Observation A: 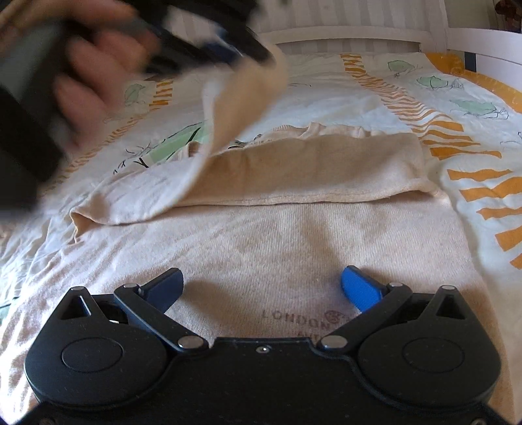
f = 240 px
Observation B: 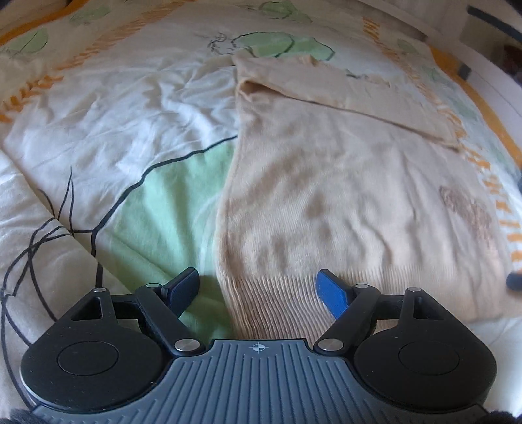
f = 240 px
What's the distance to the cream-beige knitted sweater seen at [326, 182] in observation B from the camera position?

The cream-beige knitted sweater seen at [326, 182] in observation B sits 7.5 inches from the camera.

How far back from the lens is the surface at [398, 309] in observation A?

The estimated depth of the surface at [398, 309] in observation A from the camera is 2.7 inches.

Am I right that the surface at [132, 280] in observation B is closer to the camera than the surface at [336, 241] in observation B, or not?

yes

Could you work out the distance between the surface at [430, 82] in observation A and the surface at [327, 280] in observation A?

The surface at [430, 82] in observation A and the surface at [327, 280] in observation A are 31.4 inches apart.

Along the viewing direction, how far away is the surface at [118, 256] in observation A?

The surface at [118, 256] in observation A has a depth from the camera of 6.8 inches.

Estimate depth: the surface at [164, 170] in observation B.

The distance between the lens and the surface at [164, 170] in observation B is 6.9 inches.

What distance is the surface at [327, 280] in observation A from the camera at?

The picture puts the surface at [327, 280] in observation A at a depth of 4.7 inches.

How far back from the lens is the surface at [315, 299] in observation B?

Along the camera's viewing axis, the surface at [315, 299] in observation B is 5.3 inches out.

